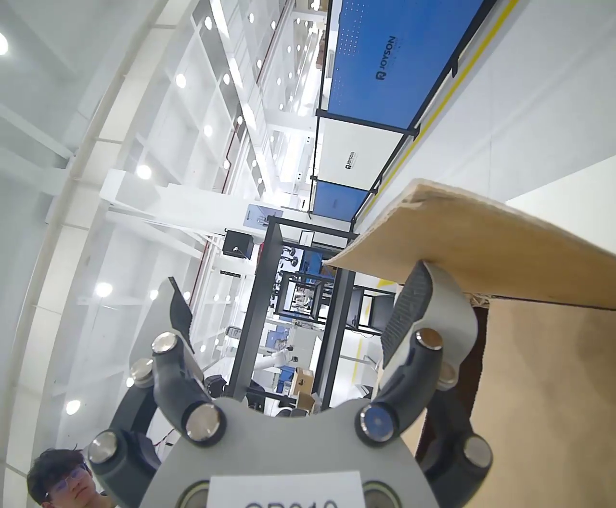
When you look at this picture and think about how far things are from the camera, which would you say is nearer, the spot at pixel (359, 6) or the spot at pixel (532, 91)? the spot at pixel (532, 91)
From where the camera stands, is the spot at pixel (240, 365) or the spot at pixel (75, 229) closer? the spot at pixel (240, 365)
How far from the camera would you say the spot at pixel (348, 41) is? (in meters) 1.80 meters
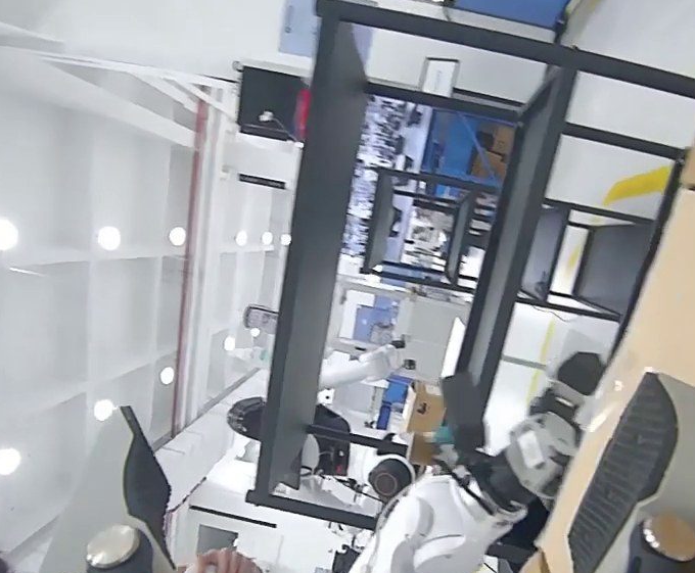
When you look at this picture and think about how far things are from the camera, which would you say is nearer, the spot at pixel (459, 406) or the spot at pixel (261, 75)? the spot at pixel (459, 406)
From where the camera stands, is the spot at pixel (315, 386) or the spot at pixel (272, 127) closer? the spot at pixel (315, 386)
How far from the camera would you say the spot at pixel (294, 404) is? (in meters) 0.91 meters
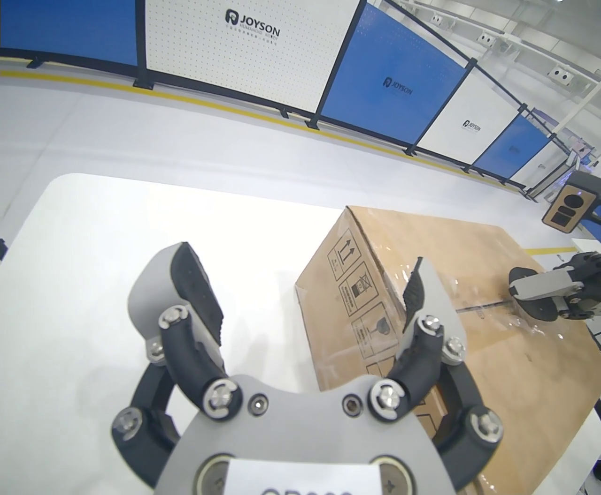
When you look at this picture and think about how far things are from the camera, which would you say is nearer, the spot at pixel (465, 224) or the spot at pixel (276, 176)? the spot at pixel (465, 224)
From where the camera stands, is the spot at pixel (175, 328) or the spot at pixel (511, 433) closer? the spot at pixel (175, 328)
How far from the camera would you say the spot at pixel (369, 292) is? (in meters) 0.18 meters
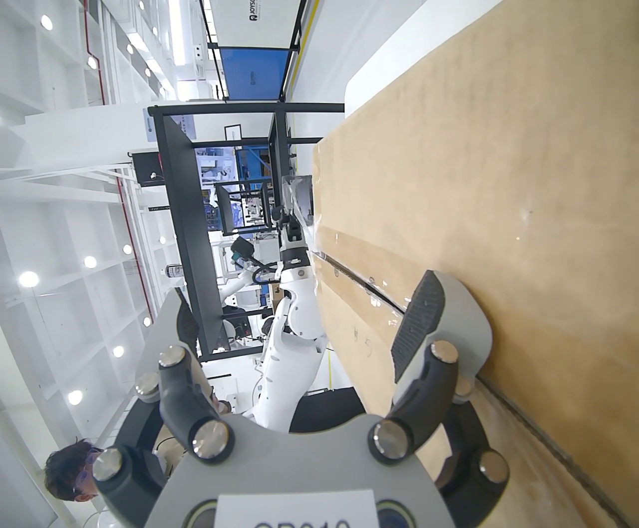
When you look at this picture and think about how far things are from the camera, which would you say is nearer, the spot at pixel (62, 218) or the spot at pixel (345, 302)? the spot at pixel (345, 302)
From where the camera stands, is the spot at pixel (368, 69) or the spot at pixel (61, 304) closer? the spot at pixel (368, 69)
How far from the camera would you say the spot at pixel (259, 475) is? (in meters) 0.06 meters
